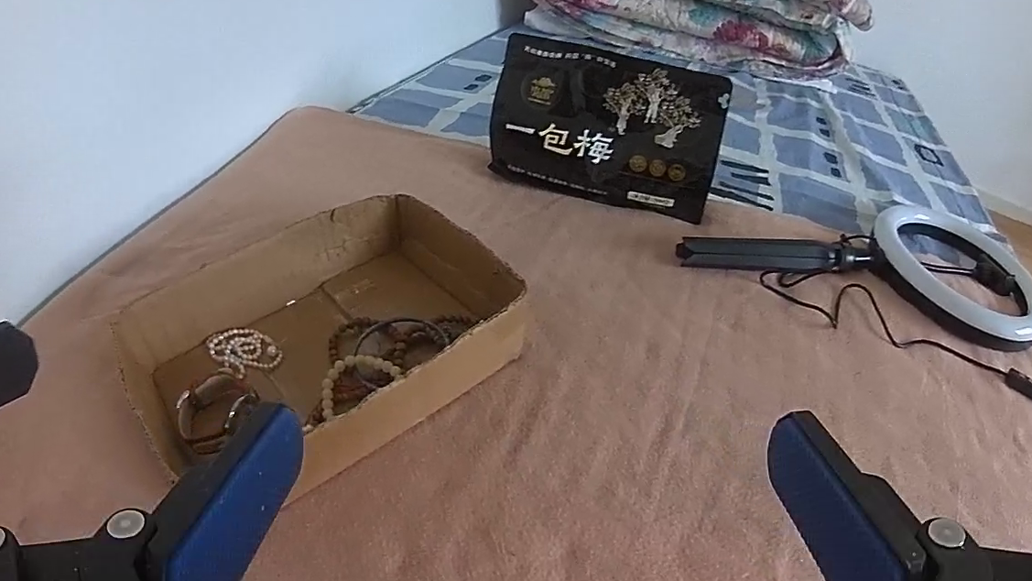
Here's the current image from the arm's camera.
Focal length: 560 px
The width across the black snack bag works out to 150 millimeters.
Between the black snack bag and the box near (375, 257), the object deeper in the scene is the black snack bag.
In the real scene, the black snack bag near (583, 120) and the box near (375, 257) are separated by 247 millimeters, point to point.
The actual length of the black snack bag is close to 233 millimeters.
